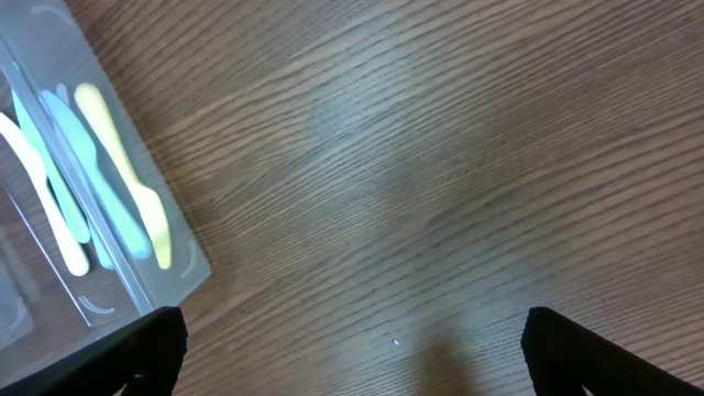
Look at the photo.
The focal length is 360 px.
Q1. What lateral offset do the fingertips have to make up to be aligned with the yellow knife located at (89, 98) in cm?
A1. Left by 23 cm.

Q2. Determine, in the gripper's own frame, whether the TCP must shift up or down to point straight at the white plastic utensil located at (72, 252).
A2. Down.

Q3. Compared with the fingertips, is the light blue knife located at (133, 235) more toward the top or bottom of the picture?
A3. Top.

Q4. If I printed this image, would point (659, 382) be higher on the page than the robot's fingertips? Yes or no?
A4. No.

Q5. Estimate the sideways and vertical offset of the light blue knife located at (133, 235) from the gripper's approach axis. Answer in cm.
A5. Left by 20 cm / down by 10 cm.

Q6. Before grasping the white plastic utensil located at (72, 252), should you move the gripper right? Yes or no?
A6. No.

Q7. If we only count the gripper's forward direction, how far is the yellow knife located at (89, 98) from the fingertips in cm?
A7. About 24 cm.

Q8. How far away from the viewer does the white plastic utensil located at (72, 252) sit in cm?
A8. About 34 cm.

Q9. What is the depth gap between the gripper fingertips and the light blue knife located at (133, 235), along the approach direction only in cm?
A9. About 21 cm.

